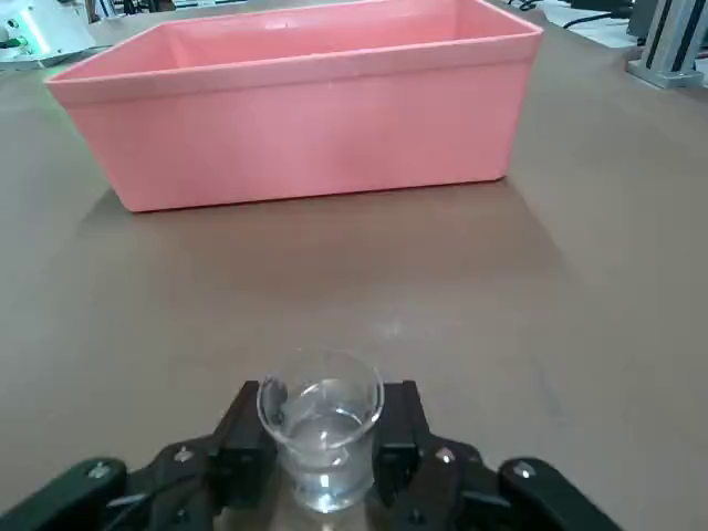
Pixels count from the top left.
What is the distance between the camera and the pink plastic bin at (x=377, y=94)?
27.7 centimetres
